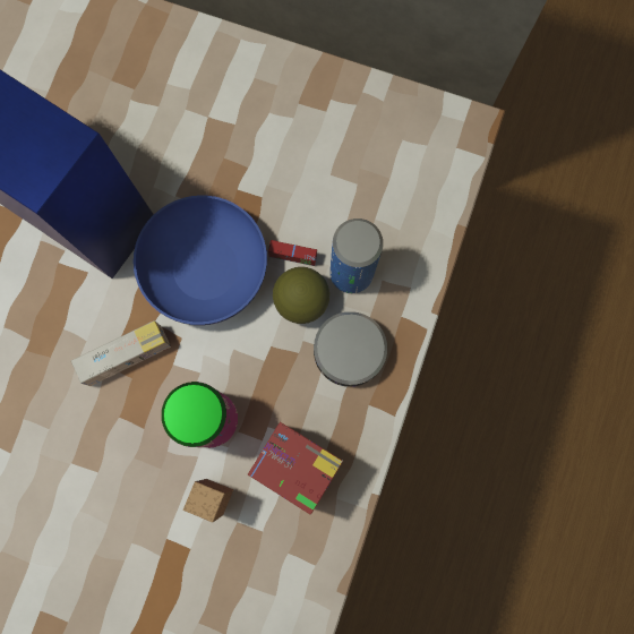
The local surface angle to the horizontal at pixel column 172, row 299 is 33 deg.
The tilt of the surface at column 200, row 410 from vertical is 90 deg.
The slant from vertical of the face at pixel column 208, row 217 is 52 deg.
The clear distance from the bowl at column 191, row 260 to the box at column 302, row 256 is 5 mm.
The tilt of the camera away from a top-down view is 11 deg.
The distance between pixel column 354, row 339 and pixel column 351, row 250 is 126 mm.
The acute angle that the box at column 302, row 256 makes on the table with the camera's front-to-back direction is 79 deg.
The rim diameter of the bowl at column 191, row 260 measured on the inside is 149 mm.
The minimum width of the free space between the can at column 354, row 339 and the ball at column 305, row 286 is 8 mm.
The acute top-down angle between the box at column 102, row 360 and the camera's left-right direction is 27 deg.
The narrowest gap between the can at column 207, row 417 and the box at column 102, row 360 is 65 mm.
